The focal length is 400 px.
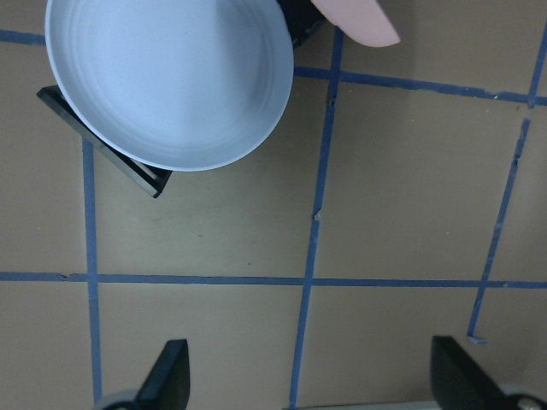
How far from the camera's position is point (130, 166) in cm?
35.3

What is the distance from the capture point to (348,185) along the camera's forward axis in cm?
46.2

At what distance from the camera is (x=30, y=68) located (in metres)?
0.365

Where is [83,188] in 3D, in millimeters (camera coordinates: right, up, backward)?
(-203, 16, -410)

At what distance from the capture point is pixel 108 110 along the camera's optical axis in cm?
34.6

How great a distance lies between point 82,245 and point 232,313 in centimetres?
18.9

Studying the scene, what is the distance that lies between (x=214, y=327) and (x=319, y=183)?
8.66 inches

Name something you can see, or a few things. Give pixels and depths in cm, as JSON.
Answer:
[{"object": "blue plate", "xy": [172, 81], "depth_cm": 36.8}]

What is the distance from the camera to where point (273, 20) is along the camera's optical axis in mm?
346

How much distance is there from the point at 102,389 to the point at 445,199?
48.7 cm

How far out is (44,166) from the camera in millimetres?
396

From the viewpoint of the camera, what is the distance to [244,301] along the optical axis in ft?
1.605

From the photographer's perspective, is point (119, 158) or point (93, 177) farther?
point (93, 177)

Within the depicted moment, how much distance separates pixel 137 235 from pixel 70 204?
0.241 ft

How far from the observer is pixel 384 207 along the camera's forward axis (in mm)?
479

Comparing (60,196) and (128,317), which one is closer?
(60,196)

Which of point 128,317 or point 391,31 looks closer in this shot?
point 391,31

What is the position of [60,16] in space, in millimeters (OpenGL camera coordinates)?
(-171, 146, -309)
